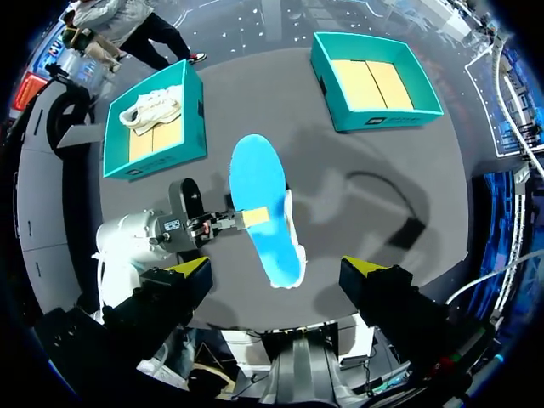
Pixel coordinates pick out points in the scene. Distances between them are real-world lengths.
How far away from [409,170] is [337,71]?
41.1 cm

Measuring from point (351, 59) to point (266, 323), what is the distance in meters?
0.986

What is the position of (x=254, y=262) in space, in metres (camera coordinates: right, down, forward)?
(-0.064, 0.197, 0.507)

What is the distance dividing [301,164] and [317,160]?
48 millimetres

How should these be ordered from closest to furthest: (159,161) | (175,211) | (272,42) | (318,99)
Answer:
(175,211) < (159,161) < (318,99) < (272,42)

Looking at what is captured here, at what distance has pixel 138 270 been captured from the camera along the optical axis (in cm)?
24.0

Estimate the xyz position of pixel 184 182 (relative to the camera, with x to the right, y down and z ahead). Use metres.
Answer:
(-0.141, -0.020, 0.251)

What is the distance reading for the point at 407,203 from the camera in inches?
18.83

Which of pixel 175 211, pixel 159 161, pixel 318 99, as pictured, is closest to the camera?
pixel 175 211

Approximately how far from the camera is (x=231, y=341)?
724 millimetres

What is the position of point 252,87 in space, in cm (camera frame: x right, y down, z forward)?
(-7.6, -35.4, 51.0)

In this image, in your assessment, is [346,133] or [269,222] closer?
[269,222]

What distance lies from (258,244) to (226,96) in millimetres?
488

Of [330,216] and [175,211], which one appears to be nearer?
[175,211]

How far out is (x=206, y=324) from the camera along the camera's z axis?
20.37 inches

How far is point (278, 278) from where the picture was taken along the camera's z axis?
28.2 centimetres

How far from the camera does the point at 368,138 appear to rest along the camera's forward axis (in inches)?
19.22

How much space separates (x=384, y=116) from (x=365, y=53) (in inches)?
11.98

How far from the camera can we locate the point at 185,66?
1.251 feet

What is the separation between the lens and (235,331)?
2.370ft

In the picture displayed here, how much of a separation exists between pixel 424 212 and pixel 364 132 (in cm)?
35.8

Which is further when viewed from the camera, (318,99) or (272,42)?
(272,42)

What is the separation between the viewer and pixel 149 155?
0.384 m
